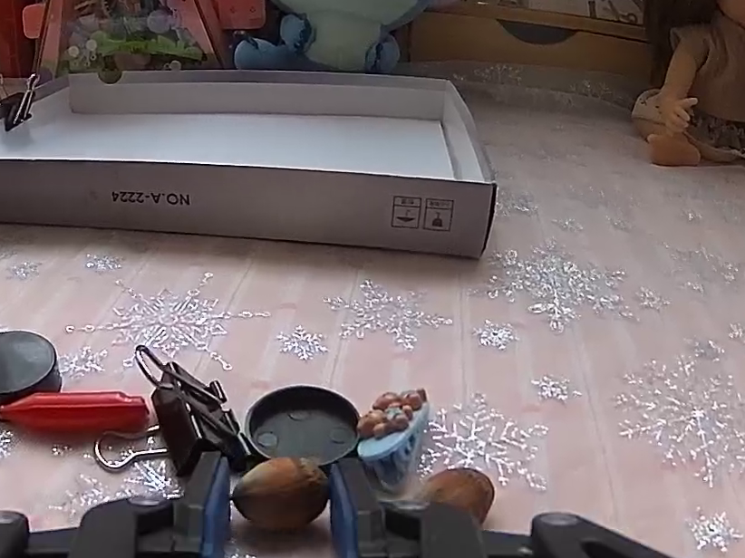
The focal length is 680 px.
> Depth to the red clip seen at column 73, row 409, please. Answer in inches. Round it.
I'd estimate 7 inches.
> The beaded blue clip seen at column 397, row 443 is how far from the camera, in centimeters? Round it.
That's 17 centimeters.
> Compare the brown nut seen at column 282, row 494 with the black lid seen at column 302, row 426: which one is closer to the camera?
The brown nut, I think.
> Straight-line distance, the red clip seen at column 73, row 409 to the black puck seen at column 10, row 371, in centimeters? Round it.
My estimate is 3 centimeters.
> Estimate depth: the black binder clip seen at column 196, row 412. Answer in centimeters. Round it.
Looks like 18 centimeters.
